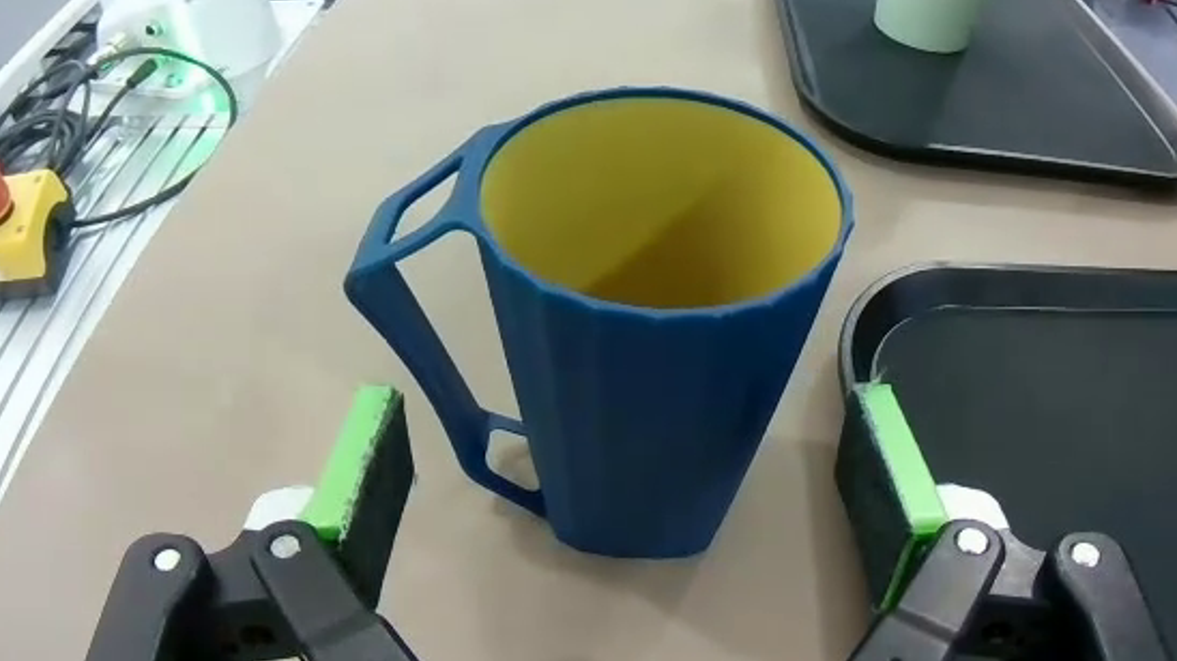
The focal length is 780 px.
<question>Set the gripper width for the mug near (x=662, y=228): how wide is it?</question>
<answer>96 mm</answer>
